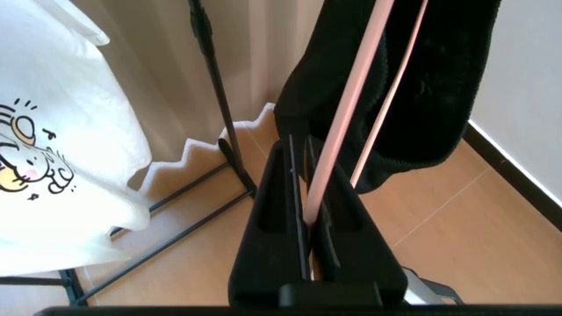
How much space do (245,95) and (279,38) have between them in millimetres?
271

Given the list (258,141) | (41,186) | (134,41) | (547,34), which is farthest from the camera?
(258,141)

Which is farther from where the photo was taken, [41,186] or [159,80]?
[159,80]

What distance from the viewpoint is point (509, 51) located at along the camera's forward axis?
1.012 m

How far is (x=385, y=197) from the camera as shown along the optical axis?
1.230m

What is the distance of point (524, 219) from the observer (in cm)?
121.1

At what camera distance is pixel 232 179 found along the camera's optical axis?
1.264 m

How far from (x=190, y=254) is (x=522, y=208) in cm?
140.5

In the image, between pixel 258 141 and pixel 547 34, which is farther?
pixel 258 141

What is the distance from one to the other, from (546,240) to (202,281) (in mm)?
1399

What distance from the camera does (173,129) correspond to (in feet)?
3.721

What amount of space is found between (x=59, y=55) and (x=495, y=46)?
1.313 metres

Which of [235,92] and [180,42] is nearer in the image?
[180,42]

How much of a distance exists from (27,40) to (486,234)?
1531 mm

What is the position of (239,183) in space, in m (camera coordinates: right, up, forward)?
(-0.175, -0.108, 1.256)

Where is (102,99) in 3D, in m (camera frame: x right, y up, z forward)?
(-0.389, 0.131, 0.628)

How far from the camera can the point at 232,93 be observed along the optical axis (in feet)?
3.638

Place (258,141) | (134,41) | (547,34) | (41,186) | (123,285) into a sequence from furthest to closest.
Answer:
1. (258,141)
2. (123,285)
3. (547,34)
4. (134,41)
5. (41,186)

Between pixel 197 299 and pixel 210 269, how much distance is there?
0.112 meters

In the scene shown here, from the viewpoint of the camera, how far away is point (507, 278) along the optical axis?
1.117m

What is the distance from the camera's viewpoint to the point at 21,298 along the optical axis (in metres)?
1.074

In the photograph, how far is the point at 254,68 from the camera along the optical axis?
103.4cm

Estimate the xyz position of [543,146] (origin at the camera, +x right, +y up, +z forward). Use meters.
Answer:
(0.992, 0.049, 1.082)
